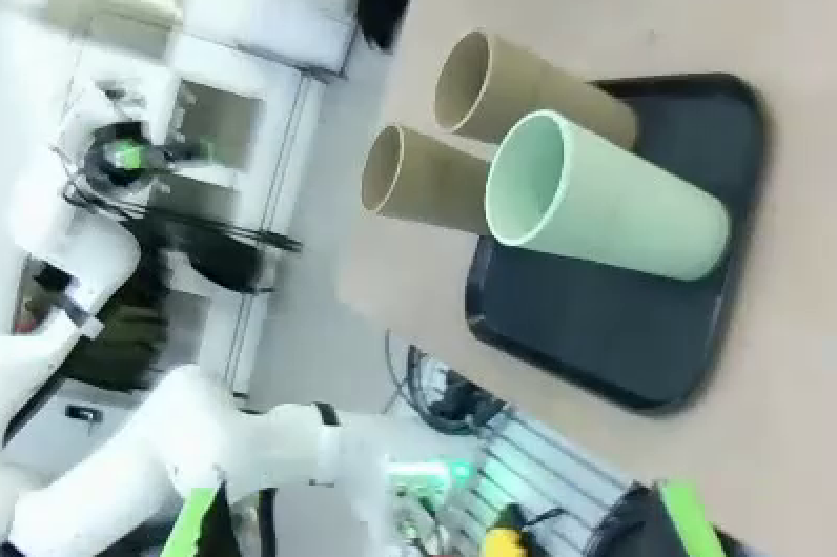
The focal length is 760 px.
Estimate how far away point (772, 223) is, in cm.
47.7
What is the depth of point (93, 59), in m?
3.861
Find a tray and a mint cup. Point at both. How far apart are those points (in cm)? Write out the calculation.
Tray: at (636, 337), depth ≈ 57.6 cm
Mint cup: at (566, 194), depth ≈ 43.2 cm
Difference across the image ≈ 12.4 cm
Depth difference = 57.6 - 43.2 = 14.4 cm
Distance = √(difference across the image² + depth difference²) = √(12.4² + 14.4²) = 19.0 cm
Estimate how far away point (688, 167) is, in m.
0.557
